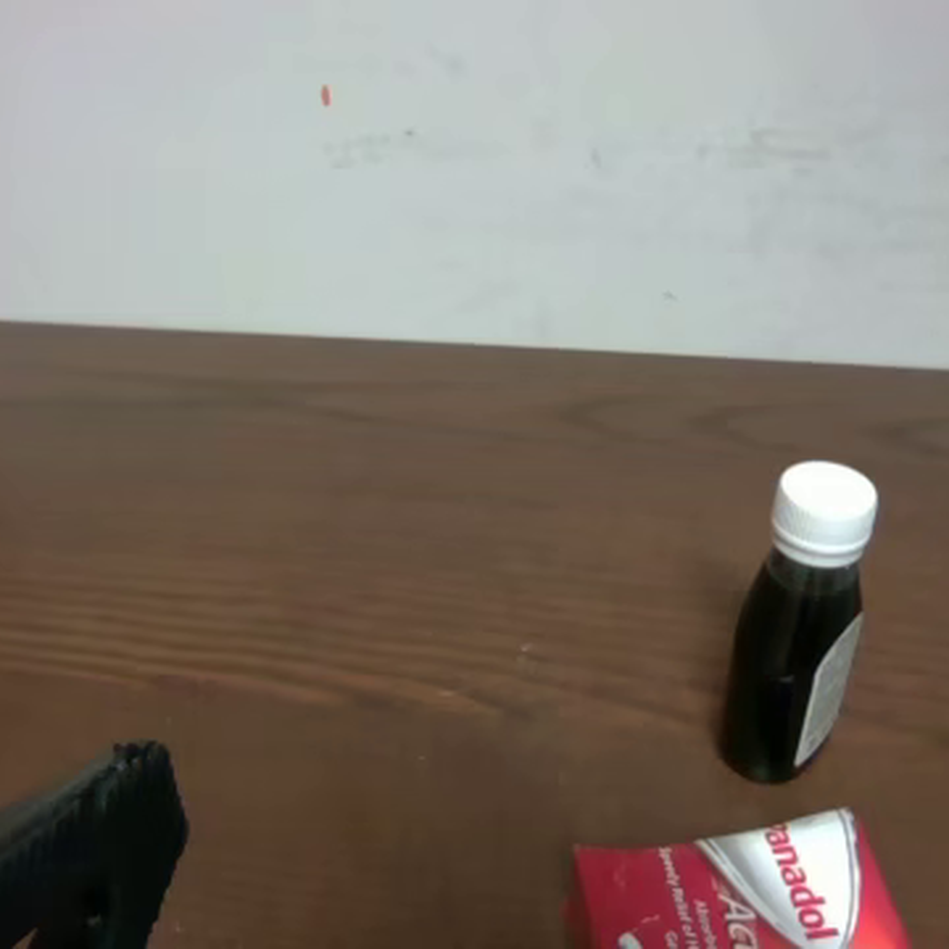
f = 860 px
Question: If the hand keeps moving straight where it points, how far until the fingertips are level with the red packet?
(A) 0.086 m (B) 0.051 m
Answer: (A)

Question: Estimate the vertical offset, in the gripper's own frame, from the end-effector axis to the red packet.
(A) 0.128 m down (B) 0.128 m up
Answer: (A)

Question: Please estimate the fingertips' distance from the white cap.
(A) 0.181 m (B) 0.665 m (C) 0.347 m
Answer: (A)

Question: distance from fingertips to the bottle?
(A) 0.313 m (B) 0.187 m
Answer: (B)

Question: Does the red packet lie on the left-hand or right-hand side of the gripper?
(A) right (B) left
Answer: (A)

